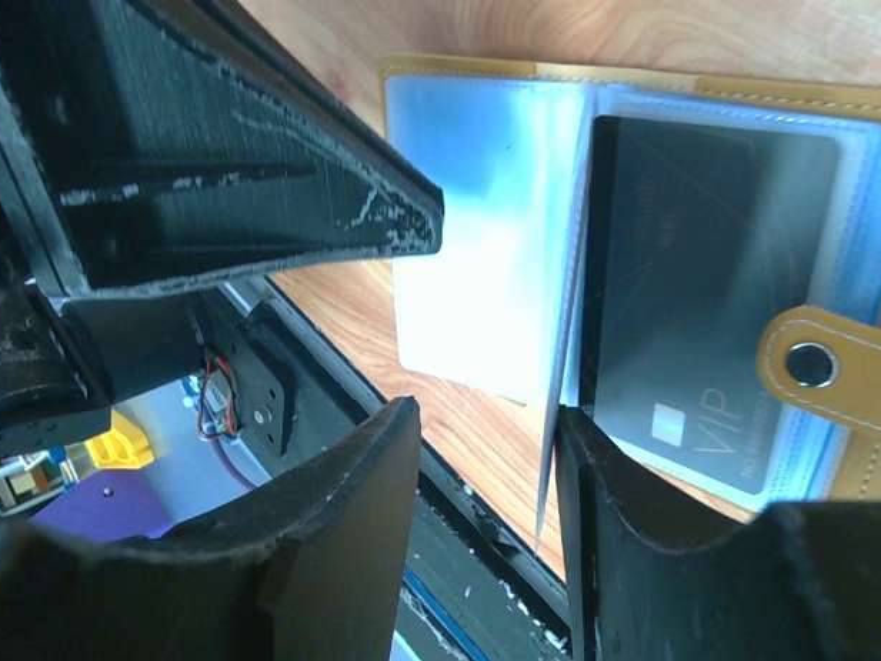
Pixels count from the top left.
[request] does the gripper need to shift right to line up with the dark grey credit card seen at (x=710, y=271)
Return a boolean.
[reply] True
[request] What's the forward offset of the dark grey credit card seen at (x=710, y=271) from the fingertips along the tool axis? (Unit: mm) No need to be exact. Just the number.
[reply] 18
